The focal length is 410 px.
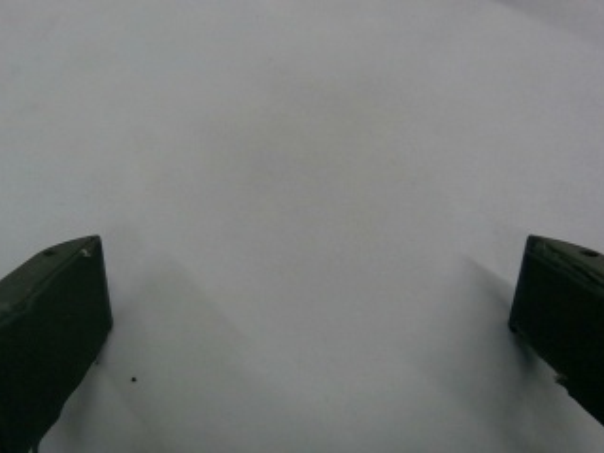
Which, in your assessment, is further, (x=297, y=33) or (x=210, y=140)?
(x=297, y=33)

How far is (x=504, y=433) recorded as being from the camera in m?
0.09

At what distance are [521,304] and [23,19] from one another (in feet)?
0.57

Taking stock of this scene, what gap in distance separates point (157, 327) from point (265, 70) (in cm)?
8.5

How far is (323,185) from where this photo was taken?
113 mm

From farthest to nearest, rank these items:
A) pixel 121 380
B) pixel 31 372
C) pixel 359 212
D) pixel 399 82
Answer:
pixel 399 82 > pixel 359 212 > pixel 121 380 > pixel 31 372

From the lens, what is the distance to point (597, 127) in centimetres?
12.7

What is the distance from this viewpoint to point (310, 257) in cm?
10.4

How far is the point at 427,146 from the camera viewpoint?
0.397 feet

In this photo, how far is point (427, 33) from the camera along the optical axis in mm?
141

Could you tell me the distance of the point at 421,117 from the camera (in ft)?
0.41

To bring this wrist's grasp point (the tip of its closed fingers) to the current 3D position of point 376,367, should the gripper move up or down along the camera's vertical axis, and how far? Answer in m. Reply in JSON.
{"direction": "down", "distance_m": 0.025}

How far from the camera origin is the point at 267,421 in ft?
0.29

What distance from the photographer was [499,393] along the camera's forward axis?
0.306 feet

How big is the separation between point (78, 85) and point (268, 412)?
0.11m

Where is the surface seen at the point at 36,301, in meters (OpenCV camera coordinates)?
(-0.041, 0.011, 0.060)

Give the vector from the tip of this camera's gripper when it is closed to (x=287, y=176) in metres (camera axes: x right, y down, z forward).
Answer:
(-0.005, -0.020, 0.001)

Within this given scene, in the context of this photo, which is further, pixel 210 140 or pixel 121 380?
pixel 210 140

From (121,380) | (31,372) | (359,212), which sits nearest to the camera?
(31,372)

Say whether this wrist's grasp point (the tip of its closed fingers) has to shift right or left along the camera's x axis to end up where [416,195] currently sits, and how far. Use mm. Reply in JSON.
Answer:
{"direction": "right", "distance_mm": 30}

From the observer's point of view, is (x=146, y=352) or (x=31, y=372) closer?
(x=31, y=372)

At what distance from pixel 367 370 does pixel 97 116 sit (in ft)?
0.34

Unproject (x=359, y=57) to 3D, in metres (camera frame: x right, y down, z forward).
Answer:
(0.019, -0.055, 0.135)

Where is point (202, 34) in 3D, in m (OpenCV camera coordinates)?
(-0.034, -0.065, 0.136)

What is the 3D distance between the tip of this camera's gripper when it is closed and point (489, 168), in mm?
57

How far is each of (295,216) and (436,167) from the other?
43 mm
